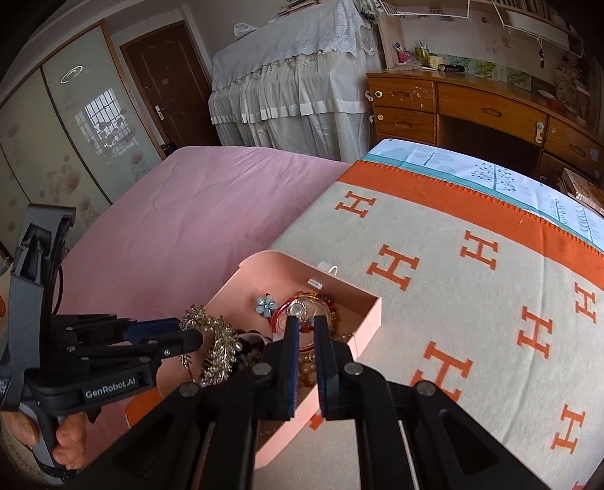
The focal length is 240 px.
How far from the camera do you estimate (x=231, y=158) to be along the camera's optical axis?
0.944m

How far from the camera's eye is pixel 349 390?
6.9 cm

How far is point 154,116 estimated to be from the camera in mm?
2154

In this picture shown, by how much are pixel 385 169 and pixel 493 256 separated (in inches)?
8.64

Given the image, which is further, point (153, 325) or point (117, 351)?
point (153, 325)

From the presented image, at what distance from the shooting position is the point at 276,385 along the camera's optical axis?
71mm

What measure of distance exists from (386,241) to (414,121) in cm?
96.1

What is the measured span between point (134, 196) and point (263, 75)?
1.115 metres

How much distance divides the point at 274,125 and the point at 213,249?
114.5cm

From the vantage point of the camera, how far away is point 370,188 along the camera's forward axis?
1.086ft

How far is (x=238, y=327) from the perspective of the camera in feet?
0.741

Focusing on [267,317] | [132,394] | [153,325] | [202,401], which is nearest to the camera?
[202,401]

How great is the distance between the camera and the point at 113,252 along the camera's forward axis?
769mm

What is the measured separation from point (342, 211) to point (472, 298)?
0.196 metres

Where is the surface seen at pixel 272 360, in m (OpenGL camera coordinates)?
(-0.011, -0.044, -0.083)

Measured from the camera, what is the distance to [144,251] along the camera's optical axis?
0.664m

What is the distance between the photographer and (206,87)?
2.429 metres

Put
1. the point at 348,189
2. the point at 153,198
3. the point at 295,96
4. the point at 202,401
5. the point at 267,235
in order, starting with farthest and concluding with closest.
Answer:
the point at 295,96
the point at 153,198
the point at 267,235
the point at 348,189
the point at 202,401

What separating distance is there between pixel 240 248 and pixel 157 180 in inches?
41.83

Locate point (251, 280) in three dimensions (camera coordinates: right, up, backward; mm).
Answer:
(-51, -36, -236)

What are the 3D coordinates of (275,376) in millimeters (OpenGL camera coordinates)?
(-10, -46, -74)

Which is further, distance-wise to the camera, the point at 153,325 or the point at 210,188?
the point at 210,188

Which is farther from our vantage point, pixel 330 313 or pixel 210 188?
pixel 210 188
